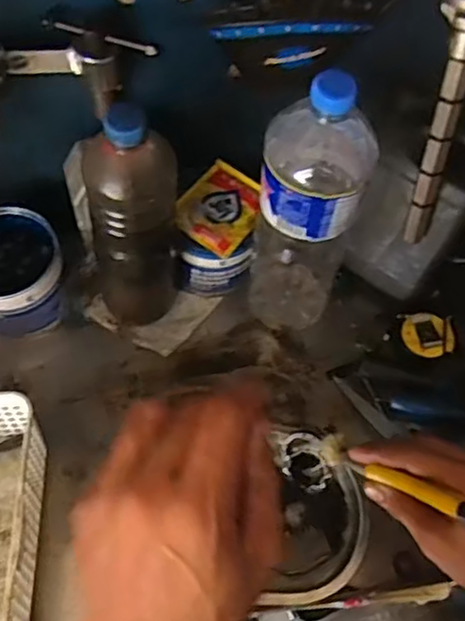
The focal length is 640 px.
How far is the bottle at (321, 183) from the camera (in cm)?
56.6
